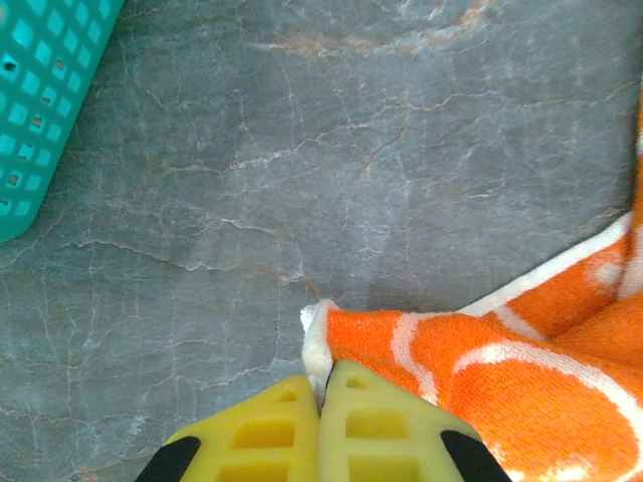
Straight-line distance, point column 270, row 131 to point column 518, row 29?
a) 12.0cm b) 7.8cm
a)

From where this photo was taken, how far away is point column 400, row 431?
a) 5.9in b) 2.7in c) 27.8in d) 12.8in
b)

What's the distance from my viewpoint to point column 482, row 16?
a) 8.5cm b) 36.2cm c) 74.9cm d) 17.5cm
d)

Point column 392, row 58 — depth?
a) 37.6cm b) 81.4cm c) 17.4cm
c)

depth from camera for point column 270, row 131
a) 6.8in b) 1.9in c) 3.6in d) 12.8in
a)

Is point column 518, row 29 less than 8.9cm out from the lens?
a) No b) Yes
a)

